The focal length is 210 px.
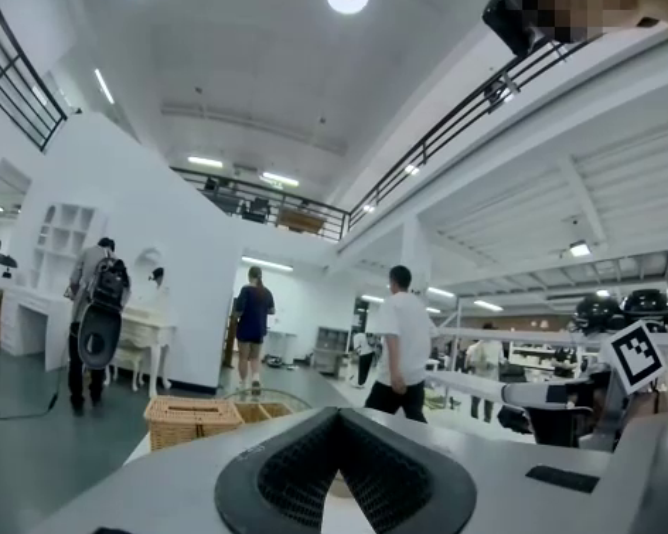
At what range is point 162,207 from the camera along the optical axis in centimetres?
231.7

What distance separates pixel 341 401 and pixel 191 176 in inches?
225.67

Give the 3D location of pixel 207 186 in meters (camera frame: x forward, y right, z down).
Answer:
(4.566, -2.928, -1.973)

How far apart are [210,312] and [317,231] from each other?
314.1cm

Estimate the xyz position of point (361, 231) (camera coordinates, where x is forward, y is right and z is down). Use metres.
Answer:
(3.655, 0.467, -0.608)

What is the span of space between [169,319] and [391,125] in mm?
4977

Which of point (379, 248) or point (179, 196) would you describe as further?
point (379, 248)

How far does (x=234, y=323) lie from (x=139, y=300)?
6.166 ft

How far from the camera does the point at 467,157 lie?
5.659 feet

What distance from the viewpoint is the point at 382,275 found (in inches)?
200.98

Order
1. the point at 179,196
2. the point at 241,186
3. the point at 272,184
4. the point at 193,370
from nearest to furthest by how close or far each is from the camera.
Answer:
1. the point at 193,370
2. the point at 179,196
3. the point at 241,186
4. the point at 272,184

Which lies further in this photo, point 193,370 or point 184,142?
point 184,142

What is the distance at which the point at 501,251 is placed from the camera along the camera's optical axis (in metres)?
3.12

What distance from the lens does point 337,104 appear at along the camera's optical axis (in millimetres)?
4648

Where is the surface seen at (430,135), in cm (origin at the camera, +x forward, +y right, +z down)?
(266.9, 131.4, -185.8)

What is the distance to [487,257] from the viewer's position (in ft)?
11.25

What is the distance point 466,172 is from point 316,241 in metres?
3.42

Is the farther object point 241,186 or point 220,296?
point 241,186

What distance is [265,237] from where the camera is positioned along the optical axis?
4.46 m

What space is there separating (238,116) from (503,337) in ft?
23.20

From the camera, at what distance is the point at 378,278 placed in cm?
530.8

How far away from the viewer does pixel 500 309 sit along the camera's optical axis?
505.3 centimetres

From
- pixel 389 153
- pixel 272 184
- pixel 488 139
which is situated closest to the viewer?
pixel 488 139
